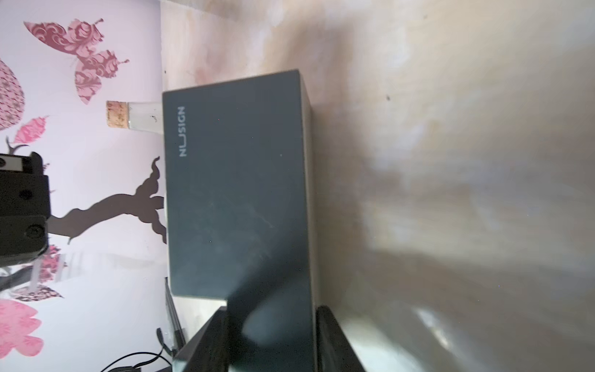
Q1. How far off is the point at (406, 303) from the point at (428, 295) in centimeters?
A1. 0.9 centimetres

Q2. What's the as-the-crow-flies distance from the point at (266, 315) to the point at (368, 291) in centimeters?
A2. 4.3 centimetres

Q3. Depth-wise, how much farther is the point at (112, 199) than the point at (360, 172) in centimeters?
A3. 48.8 centimetres

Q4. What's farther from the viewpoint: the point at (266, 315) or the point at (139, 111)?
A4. the point at (139, 111)

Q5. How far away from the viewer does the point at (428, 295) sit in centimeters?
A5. 8.5 centimetres

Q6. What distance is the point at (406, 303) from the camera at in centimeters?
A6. 9.1 centimetres

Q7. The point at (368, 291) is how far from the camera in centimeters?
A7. 10.4 centimetres

